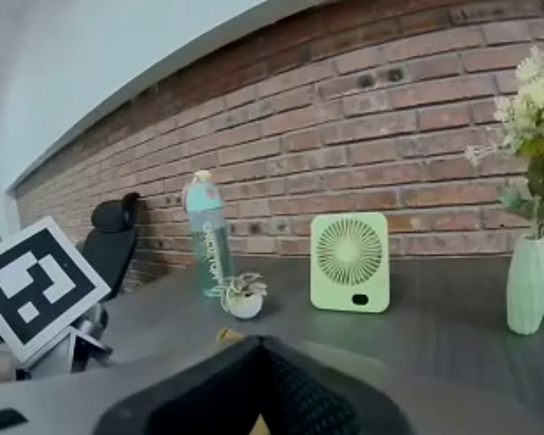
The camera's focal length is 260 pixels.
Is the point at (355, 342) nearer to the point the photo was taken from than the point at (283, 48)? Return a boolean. true
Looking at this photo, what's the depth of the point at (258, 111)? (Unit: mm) 755 mm
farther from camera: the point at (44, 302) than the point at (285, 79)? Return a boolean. false
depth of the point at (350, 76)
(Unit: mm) 608 mm
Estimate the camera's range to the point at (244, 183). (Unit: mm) 825 mm
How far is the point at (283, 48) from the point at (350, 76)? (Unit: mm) 218 mm
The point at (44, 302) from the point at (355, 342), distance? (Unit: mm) 353 mm
